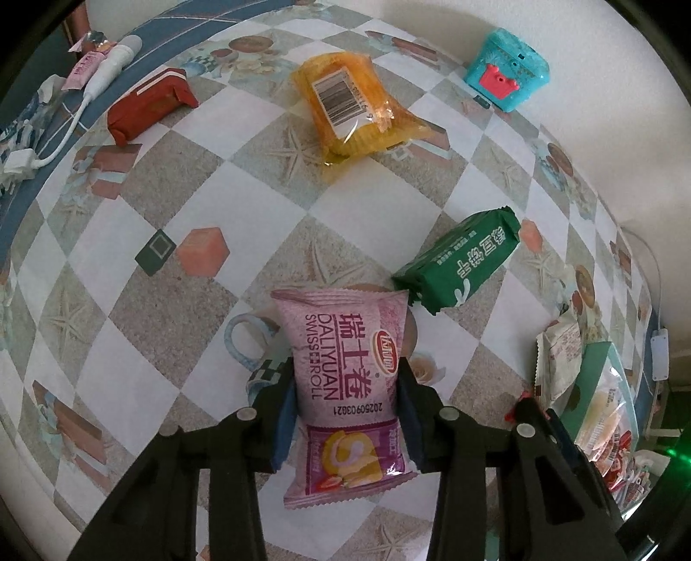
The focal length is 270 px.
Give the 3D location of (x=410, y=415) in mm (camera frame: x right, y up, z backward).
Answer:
(23, -41, -83)

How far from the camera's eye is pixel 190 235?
0.424 ft

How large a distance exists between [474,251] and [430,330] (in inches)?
2.13

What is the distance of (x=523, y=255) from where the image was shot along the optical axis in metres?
0.174

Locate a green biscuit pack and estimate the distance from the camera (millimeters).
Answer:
[457,263], 113 millimeters

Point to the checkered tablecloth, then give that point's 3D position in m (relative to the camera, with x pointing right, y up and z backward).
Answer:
(215, 181), at (-0.078, 0.070, -0.137)

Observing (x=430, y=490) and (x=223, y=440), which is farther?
(x=430, y=490)

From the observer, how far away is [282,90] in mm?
158

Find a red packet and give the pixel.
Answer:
(146, 105)

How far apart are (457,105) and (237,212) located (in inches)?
9.04

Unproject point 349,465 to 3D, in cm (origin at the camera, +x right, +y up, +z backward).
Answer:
(0.2, -6.5, -8.7)

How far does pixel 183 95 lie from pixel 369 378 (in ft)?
0.747

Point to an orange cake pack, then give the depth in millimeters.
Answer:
(354, 108), 115 millimeters

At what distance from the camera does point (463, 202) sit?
0.169 metres

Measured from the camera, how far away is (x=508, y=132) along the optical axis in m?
0.205

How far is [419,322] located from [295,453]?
4.00 inches

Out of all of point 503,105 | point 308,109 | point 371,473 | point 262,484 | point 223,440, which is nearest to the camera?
point 223,440

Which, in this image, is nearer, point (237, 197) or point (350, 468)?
point (350, 468)

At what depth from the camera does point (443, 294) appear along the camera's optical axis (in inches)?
4.38

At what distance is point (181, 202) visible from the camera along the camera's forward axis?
13.1 cm

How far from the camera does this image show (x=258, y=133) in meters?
0.148

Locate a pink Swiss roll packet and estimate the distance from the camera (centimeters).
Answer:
(345, 358), 9.9 centimeters
